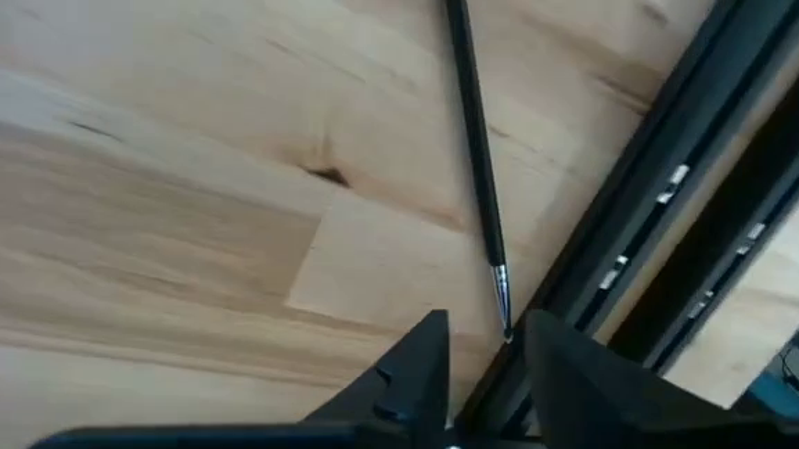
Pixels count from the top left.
1. L/R offset to the black frame rail near (651, 209) from the tips, in cm? Tell me briefly.
Looks like 6.0 cm to the right.
2. If I'm looking through this camera, how far away is the black frame rail near (651, 209), in cm? Tell me briefly.
Depth: 15.7 cm.
